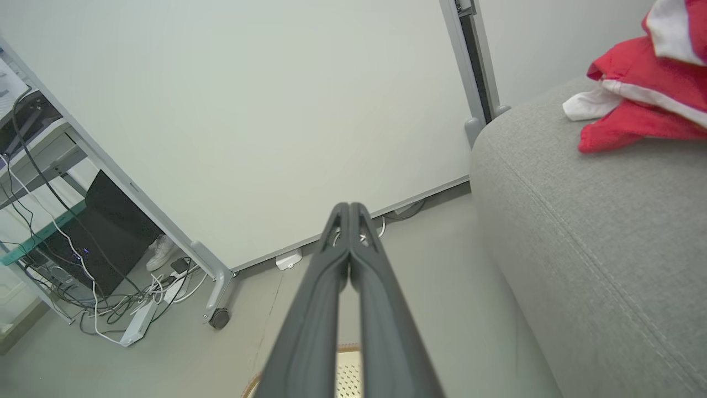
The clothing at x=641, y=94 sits 0.217m from the camera.
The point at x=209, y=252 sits 0.979m from the camera.
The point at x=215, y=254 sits 0.984m from the camera.
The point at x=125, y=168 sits 0.799m from the camera.
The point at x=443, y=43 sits 0.619m from the camera.
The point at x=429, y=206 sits 0.904m from the camera.
